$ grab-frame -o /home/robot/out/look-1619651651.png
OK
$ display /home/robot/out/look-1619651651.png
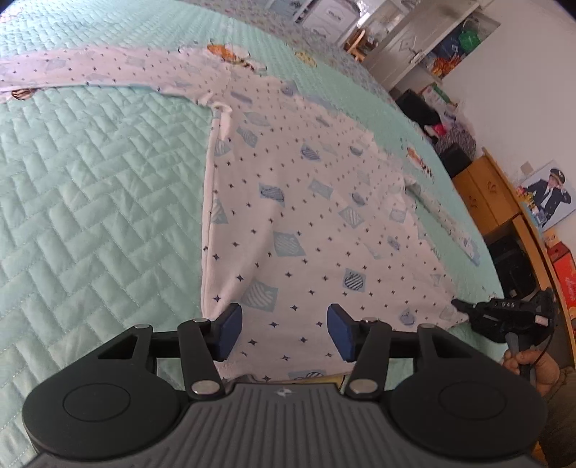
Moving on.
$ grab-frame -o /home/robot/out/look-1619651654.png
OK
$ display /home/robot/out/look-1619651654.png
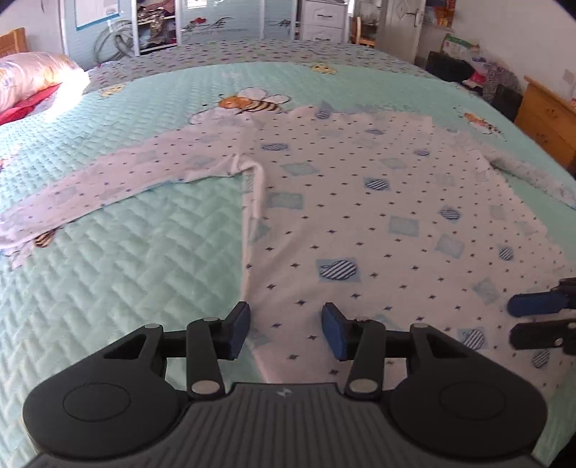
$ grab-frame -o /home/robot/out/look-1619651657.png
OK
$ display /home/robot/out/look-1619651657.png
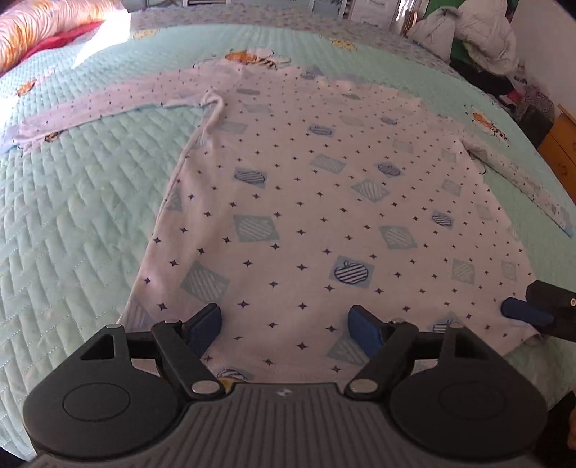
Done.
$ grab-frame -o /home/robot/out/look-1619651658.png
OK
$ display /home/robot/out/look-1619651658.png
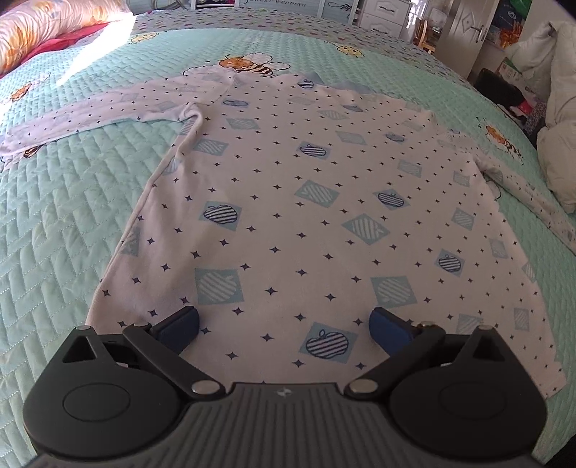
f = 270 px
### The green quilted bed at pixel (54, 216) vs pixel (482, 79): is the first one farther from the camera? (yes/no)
No.

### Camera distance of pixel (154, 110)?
25.2 cm.

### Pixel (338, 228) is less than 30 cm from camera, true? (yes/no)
Yes.

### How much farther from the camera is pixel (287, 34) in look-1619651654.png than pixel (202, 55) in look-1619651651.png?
145.6 cm.

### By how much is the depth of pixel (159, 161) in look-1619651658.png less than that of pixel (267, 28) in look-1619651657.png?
40.1 cm.

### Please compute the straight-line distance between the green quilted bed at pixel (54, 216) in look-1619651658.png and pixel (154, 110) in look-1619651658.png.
16.5 cm.

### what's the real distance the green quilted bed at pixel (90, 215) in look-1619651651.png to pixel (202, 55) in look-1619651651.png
33.6 cm.

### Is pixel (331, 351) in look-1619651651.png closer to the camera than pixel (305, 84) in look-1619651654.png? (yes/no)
Yes.

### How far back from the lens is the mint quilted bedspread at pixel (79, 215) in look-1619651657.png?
17.0 cm.

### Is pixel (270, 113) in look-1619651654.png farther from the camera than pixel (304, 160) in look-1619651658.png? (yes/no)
Yes.

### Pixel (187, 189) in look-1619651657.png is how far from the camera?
19.6 cm.

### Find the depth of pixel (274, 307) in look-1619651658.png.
14.5 cm.

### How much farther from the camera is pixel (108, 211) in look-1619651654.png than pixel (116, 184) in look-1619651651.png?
5.2 cm.

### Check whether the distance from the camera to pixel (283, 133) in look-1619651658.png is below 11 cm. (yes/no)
No.

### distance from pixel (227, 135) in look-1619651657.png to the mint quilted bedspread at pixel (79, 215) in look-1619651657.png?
15.6 cm.

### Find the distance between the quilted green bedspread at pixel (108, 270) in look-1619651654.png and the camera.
17.1 cm.

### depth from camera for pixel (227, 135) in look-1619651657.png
24.3 cm.

